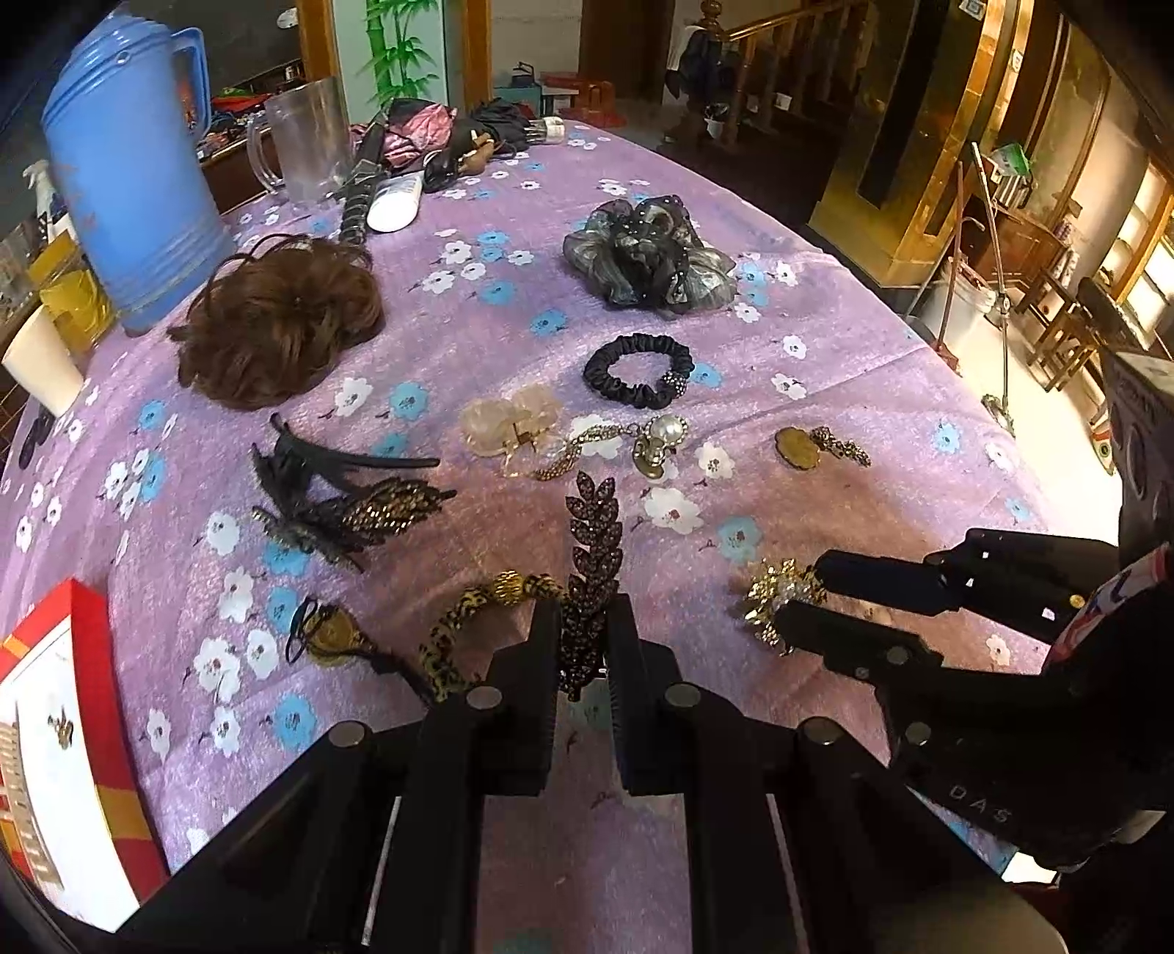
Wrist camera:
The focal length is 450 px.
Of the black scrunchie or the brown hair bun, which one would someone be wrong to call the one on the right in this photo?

The brown hair bun

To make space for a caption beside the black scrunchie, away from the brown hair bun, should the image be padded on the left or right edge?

Right

